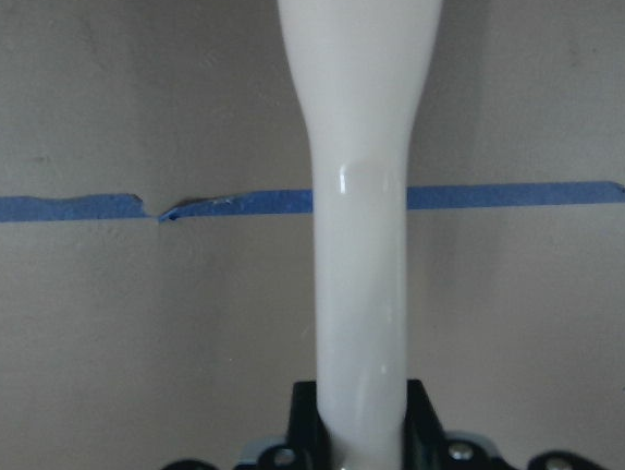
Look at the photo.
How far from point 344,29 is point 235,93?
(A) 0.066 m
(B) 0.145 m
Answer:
(A) 0.066 m
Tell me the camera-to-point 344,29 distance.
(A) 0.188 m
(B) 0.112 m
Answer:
(B) 0.112 m
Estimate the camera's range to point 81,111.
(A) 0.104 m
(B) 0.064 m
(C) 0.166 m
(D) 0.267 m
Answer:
(C) 0.166 m
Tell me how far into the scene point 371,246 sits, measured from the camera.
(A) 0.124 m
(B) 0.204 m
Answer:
(A) 0.124 m
